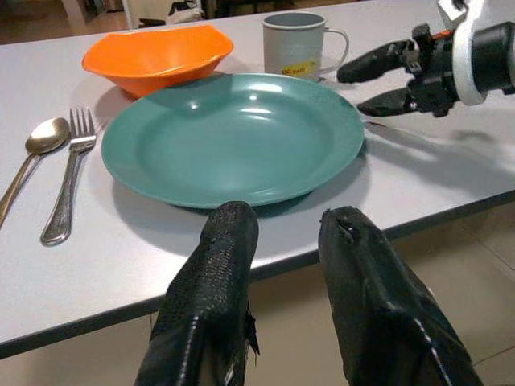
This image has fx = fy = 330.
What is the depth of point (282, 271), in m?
0.228
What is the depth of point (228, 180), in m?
0.284
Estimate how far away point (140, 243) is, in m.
0.231
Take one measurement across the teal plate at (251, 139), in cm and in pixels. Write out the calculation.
Physical span ≈ 22.5 cm
Endpoints: (102, 147), (363, 134)
Span in the image = √((363 − 102)² + (147 − 134)²) = 261 px
